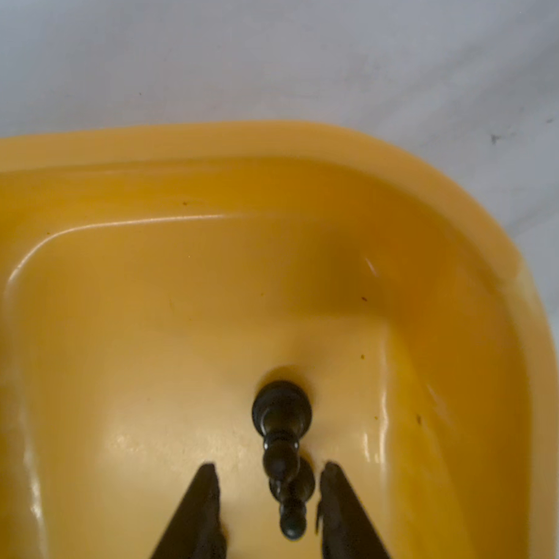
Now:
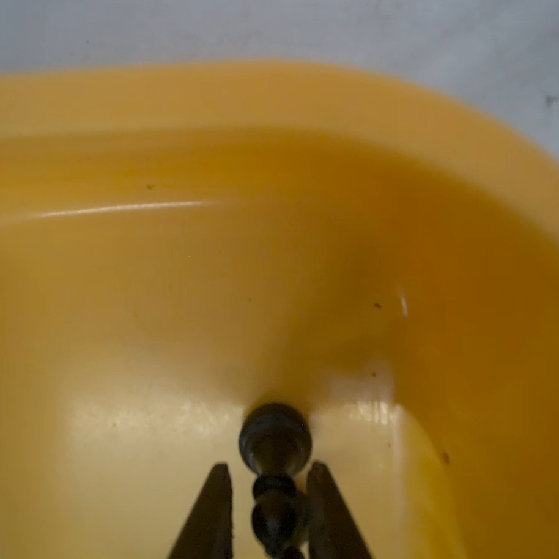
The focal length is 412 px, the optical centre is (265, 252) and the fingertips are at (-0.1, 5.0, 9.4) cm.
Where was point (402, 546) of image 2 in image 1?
[388, 507]
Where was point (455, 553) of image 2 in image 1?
[428, 501]
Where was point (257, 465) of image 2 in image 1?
[266, 427]
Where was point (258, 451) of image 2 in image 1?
[266, 415]
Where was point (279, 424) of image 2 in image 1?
[284, 395]
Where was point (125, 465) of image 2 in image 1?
[157, 433]
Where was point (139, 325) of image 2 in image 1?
[173, 314]
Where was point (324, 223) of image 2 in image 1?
[320, 232]
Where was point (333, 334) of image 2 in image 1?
[328, 322]
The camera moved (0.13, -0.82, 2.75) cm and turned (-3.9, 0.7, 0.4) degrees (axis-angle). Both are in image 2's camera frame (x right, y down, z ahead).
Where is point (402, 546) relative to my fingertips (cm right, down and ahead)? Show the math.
Same point in image 1: (388, 507)
Lens distortion: small
Corrected for the turn = (388, 507) rotated by (3.9, -0.7, -0.4) degrees = (380, 468)
Disparity in y = 468 − 546 = -78 px
Pixels from centre = 468 − 252 = 216 px
Depth = (focal length × move down − pixels from centre × move ahead) ÷ disparity = (412 × (-0.82) − 216 × 2.75) ÷ (-78) = (-337.84 − 594) ÷ (-78) = -931.84 ÷ (-78) = 11.9 cm
Right of the camera ≈ 4.0 cm
Down from the camera ≈ 8.0 cm
From the fingertips = (right, down, depth) − fingertips = (4.0, 8.0, 11.9) − (-0.1, 5.0, 9.4) = (4.1, 3.0, 2.5) cm
Between the fingers? no
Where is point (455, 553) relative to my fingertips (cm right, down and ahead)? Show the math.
Same point in image 1: (428, 501)
Lens distortion: small
Corrected for the turn = (428, 501) rotated by (3.9, -0.7, -0.4) degrees = (418, 462)
Disparity in y = 462 − 553 = -91 px
Pixels from centre = 462 − 252 = 210 px
Depth = (focal length × move down − pixels from centre × move ahead) ÷ disparity = (412 × (-0.82) − 210 × 2.75) ÷ (-91) = (-337.84 − 577.5) ÷ (-91) = -915.34 ÷ (-91) = 10.1 cm
Right of the camera ≈ 4.7 cm
Down from the camera ≈ 6.9 cm
From the fingertips = (right, down, depth) − fingertips = (4.7, 6.9, 10.1) − (-0.1, 5.0, 9.4) = (4.8, 1.9, 0.7) cm
Between the fingers? no
